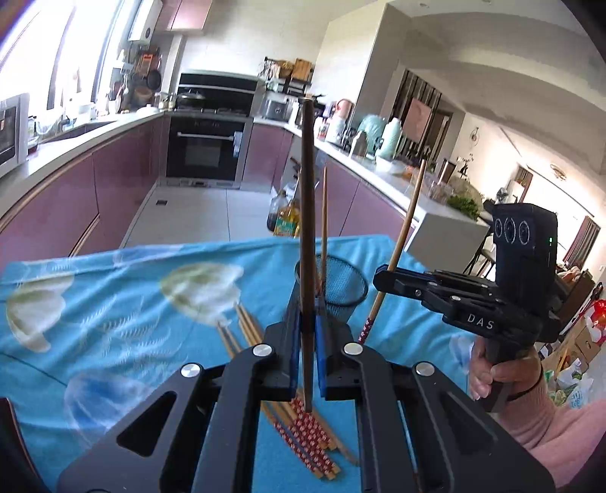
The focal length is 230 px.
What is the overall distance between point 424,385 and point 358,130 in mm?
1760

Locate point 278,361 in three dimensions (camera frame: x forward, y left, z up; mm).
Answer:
(73, 9, -40)

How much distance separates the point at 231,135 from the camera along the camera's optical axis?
74.79 inches

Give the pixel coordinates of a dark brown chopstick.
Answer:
(308, 227)

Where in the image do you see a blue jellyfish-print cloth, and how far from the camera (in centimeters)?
(113, 303), 21.7 centimeters

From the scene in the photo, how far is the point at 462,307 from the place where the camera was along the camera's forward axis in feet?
0.41

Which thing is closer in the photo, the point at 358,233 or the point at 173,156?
the point at 358,233

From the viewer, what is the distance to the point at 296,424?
0.589ft

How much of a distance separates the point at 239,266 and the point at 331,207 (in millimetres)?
972

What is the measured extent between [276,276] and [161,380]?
0.750 feet

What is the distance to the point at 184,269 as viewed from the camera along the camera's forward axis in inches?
12.23

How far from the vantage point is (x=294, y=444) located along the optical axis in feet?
0.53

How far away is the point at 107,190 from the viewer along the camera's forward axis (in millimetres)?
818

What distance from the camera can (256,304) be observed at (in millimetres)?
304

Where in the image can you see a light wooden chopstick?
[405, 235]

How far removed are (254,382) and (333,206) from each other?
1220 millimetres

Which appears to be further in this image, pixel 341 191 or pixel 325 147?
pixel 325 147

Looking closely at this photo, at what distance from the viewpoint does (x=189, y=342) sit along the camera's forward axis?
0.23 m

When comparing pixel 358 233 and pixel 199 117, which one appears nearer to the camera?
pixel 358 233

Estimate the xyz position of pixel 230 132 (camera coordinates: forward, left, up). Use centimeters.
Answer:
(187.9, 68.1, 102.6)
